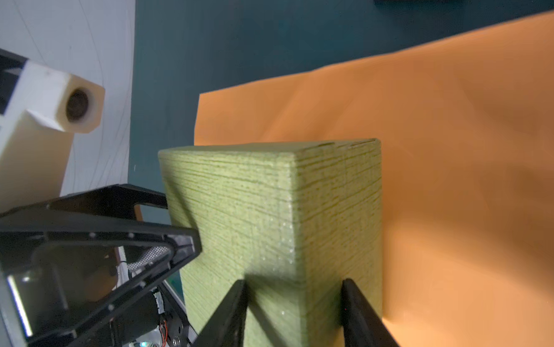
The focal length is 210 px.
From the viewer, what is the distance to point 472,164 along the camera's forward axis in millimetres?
115

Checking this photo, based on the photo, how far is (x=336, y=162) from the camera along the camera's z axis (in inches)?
3.48

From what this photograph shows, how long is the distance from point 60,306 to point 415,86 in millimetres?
230

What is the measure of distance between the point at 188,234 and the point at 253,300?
5.4 cm

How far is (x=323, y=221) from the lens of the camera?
0.085 metres

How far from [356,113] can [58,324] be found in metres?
0.211

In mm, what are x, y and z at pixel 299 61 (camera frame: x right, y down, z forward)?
(22, -101, 199)

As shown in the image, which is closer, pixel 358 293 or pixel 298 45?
pixel 358 293

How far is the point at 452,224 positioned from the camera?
0.122m

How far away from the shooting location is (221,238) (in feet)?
0.380

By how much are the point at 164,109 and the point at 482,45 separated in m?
0.454

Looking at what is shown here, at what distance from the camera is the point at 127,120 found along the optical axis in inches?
22.83

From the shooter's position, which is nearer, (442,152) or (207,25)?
(442,152)

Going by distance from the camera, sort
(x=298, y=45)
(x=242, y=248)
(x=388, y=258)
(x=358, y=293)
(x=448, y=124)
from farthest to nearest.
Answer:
(x=298, y=45) > (x=388, y=258) > (x=448, y=124) > (x=242, y=248) > (x=358, y=293)

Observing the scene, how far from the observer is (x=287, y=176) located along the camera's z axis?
77 mm

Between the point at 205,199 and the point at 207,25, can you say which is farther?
the point at 207,25

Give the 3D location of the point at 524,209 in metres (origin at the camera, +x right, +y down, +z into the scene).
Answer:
(0.130, 0.018, 0.102)

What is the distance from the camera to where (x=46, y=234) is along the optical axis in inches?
4.07

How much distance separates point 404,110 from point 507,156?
0.059 meters

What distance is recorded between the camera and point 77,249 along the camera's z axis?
0.385 ft

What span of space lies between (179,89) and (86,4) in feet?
1.170

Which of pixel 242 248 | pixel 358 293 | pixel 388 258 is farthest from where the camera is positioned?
pixel 388 258

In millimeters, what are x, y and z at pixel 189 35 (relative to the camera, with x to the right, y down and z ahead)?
(-142, -210, 347)
